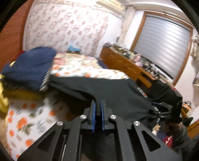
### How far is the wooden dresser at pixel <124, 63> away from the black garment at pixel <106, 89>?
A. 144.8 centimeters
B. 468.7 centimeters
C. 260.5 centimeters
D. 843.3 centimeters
A. 144.8 centimeters

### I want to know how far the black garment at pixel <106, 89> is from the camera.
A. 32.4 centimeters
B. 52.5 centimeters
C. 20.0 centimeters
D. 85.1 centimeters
A. 32.4 centimeters

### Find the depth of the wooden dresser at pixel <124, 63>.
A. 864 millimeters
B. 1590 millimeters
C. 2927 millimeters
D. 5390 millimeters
B. 1590 millimeters

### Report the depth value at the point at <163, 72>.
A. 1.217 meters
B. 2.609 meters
A. 1.217 meters

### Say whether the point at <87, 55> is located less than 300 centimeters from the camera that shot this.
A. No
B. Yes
B. Yes

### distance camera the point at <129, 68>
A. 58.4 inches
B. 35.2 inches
A. 58.4 inches

